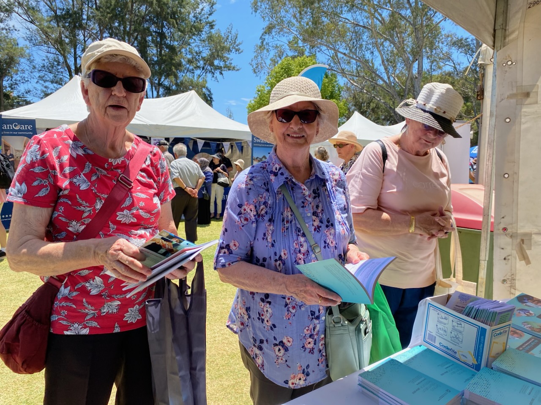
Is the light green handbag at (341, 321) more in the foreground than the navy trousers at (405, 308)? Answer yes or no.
yes
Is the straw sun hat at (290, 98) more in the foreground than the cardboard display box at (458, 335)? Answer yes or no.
no
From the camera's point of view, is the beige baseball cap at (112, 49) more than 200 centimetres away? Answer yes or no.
no
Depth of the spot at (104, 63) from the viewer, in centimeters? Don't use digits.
one hundred thirty-six centimetres
